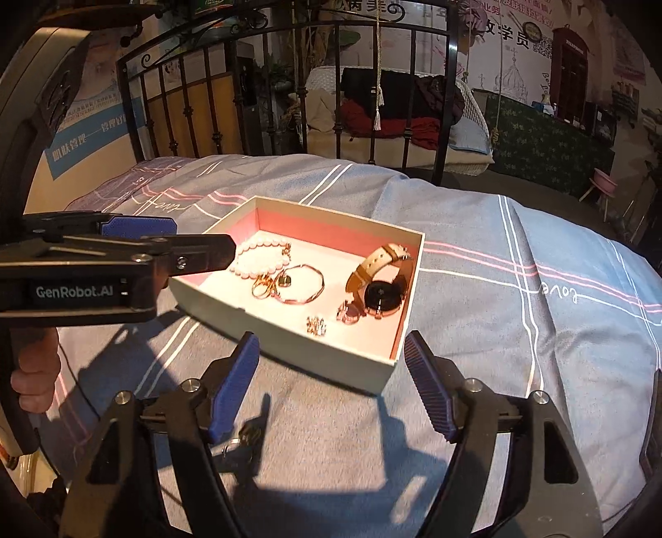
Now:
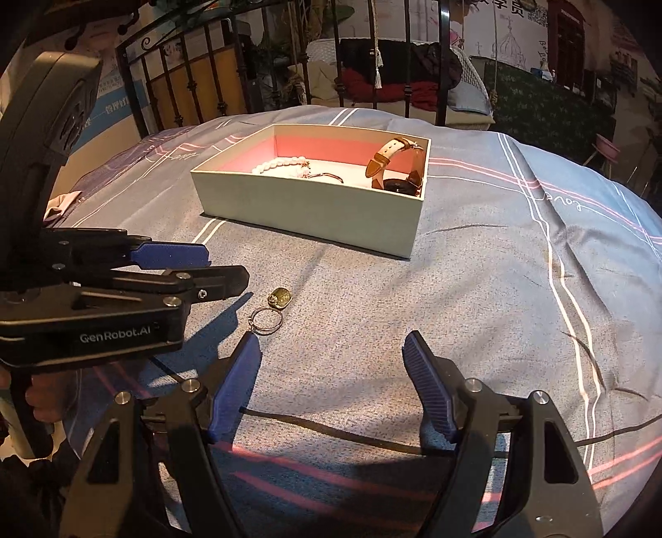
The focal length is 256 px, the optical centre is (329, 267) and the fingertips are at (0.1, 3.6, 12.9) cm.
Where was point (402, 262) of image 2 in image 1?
[372, 401]
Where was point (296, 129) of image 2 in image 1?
[279, 206]
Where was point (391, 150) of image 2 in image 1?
[376, 264]
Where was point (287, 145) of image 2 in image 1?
[269, 220]
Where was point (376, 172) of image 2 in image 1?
[358, 288]
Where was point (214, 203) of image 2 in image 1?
[189, 305]
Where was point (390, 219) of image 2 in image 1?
[362, 370]
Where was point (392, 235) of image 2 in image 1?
[363, 379]
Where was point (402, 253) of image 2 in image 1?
[374, 390]
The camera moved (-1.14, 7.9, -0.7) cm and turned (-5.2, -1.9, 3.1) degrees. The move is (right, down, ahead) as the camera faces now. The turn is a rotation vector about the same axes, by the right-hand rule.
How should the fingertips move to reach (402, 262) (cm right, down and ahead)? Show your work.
In image 1: (372, 401)
Lens distortion: too large to triangulate
Depth ~ 17.0 cm
Right of the camera ~ 5.0 cm
Down from the camera ~ -0.4 cm
From the fingertips = (right, down, depth) - fingertips = (5.0, -0.4, 17.0) - (0.1, 3.6, 12.9) = (4.9, -4.0, 4.1) cm
Would closing now pinch that exact spot? no
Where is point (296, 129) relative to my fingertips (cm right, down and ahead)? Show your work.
In image 1: (279, 206)
Lens distortion: too large to triangulate
Depth ~ 28.0 cm
Right of the camera ~ -4.0 cm
Down from the camera ~ -17.1 cm
From the fingertips = (right, down, depth) - fingertips = (-4.0, -17.1, 28.0) - (0.1, 3.6, 12.9) = (-4.1, -20.7, 15.1) cm
Would closing now pinch that exact spot? no
